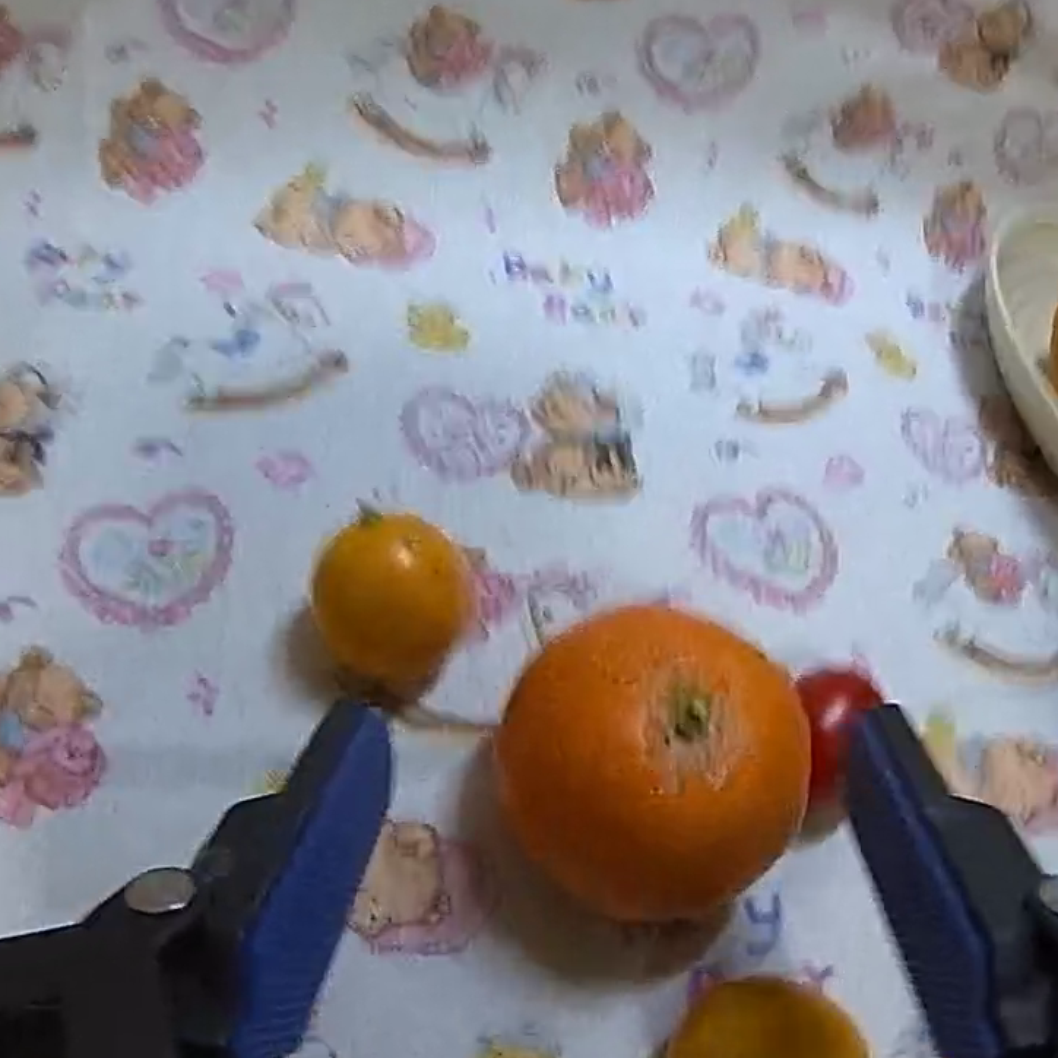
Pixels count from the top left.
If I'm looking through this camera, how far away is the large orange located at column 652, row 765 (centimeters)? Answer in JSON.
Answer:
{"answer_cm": 11.8}
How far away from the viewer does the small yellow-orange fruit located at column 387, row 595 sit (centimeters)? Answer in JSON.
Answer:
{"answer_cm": 14.2}
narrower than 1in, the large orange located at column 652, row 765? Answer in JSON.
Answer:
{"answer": false}
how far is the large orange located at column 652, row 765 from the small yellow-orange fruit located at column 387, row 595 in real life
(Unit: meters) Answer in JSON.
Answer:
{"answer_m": 0.052}
